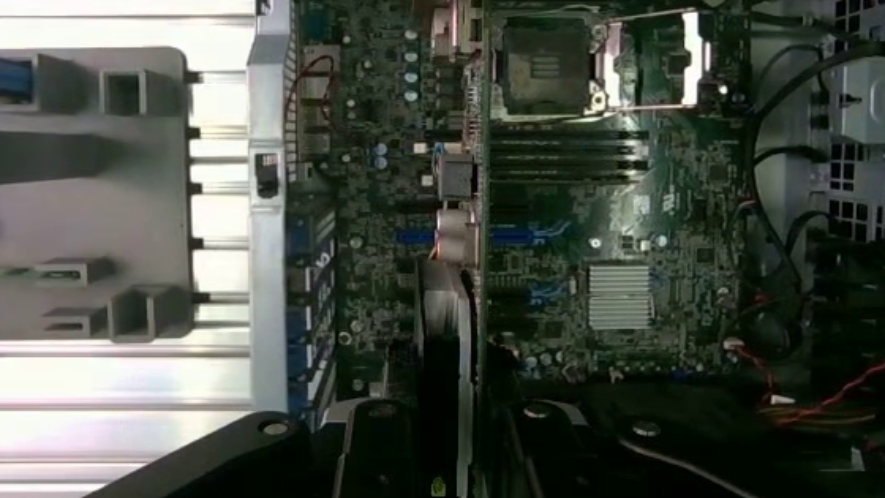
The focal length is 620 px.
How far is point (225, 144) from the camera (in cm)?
44.6
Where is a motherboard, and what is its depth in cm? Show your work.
Position in the image: (607, 198)
Edge pixels: (304, 171), (740, 161)
Size in pixels = √((740 − 304)² + (171 − 161)²) = 436 px
Real size ≈ 29.9 cm
Depth = focal length × real size ÷ size in pixels = 620 × 29.9 ÷ 436 = 42.5 cm
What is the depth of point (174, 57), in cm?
43.8
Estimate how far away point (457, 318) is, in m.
0.140
